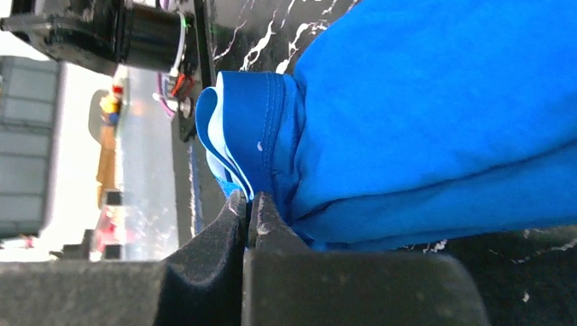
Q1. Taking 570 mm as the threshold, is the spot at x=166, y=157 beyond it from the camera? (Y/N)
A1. N

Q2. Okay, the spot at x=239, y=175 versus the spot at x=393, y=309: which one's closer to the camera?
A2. the spot at x=393, y=309

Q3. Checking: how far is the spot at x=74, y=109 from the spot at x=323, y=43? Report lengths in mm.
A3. approx. 2333 mm

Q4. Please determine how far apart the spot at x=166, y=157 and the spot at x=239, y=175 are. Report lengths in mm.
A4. approx. 296 mm

